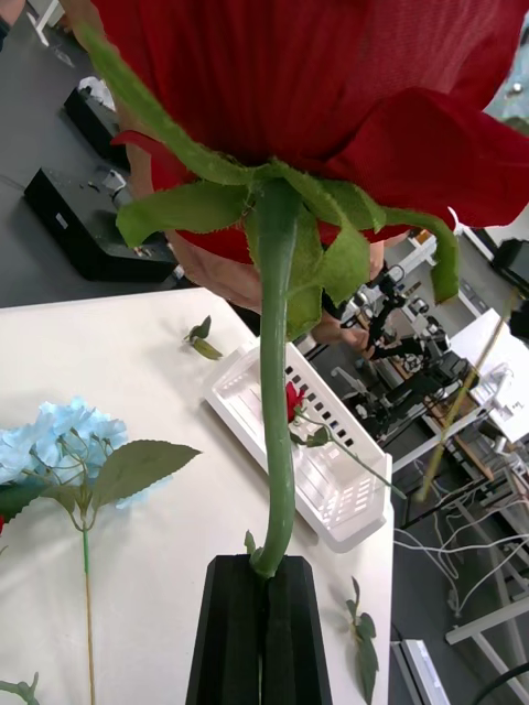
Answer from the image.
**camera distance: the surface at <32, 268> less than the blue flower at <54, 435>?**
No

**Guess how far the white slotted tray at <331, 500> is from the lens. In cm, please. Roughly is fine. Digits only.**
83

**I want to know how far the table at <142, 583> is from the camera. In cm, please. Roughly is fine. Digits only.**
43

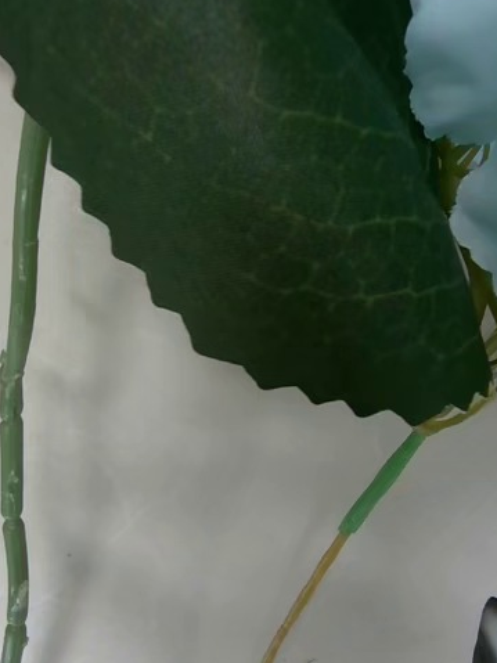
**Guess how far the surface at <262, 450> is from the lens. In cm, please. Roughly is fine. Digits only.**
16

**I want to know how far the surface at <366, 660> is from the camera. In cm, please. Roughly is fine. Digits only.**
18

